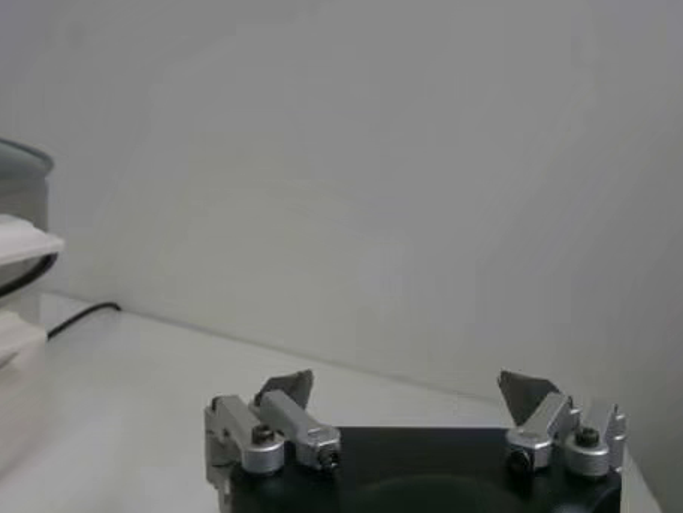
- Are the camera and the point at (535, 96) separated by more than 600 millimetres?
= nope
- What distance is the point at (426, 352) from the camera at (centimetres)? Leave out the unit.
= 57.6
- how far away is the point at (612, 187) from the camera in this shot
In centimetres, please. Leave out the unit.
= 47.9
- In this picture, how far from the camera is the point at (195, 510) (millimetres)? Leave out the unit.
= 368
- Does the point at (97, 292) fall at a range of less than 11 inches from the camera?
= nope
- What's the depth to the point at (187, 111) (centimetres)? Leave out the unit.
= 58.0
